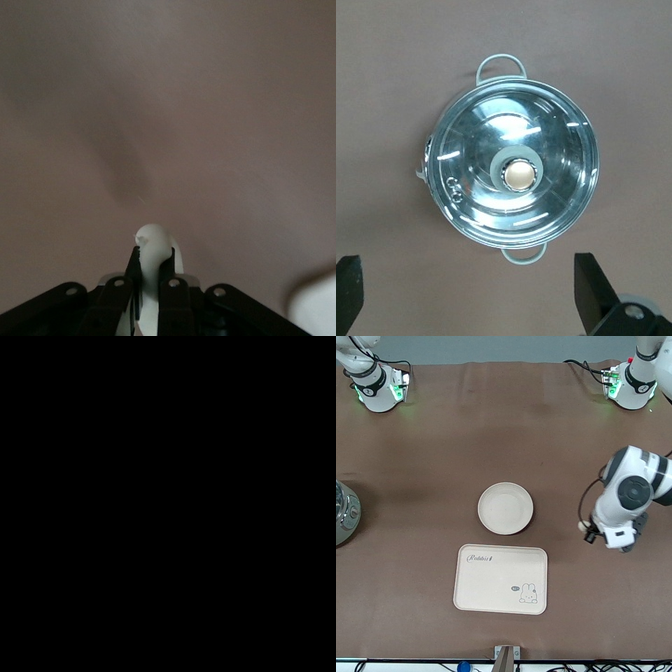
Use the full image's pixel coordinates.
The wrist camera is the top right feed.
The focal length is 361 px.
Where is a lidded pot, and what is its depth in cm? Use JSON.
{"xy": [513, 171], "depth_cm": 45.0}
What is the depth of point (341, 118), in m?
0.611
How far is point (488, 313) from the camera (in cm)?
66.0
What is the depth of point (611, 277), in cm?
66.9
